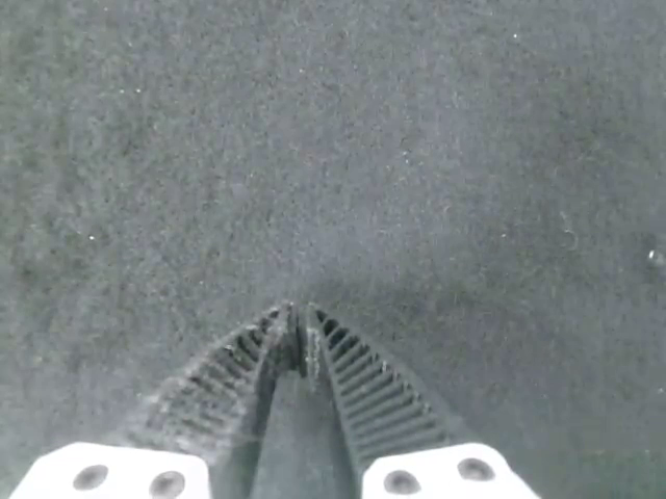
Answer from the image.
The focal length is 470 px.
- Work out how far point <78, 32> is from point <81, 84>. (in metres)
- around 0.018m
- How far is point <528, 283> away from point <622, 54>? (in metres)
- around 0.092m
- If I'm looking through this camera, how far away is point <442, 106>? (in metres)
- around 0.166m
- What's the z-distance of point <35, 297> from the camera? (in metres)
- around 0.150m
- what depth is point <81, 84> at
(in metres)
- around 0.158m
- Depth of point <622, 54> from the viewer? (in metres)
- around 0.172m
